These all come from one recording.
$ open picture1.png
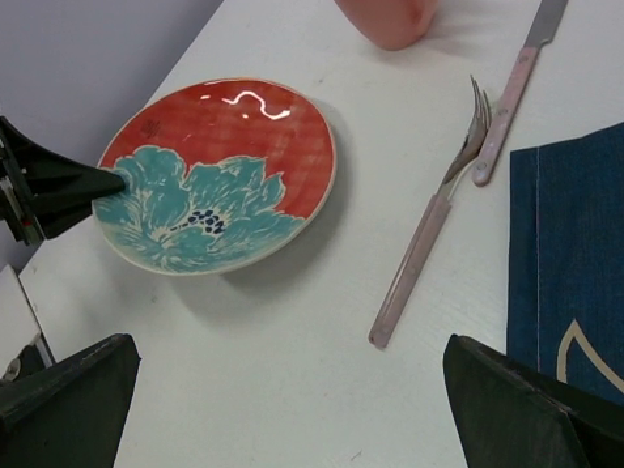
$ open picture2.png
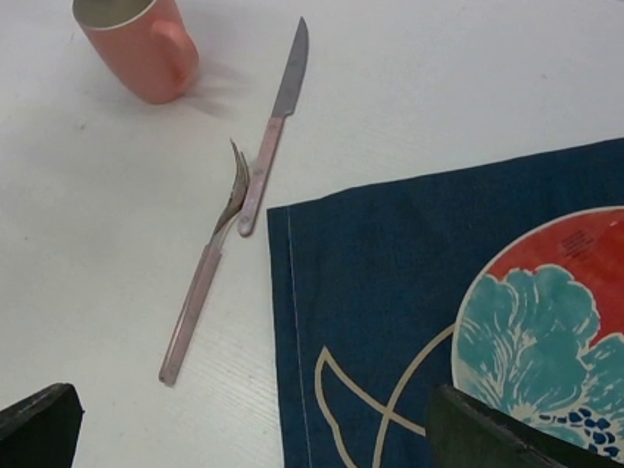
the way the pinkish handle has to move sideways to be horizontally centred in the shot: right.
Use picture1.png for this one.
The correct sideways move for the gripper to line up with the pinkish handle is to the right.
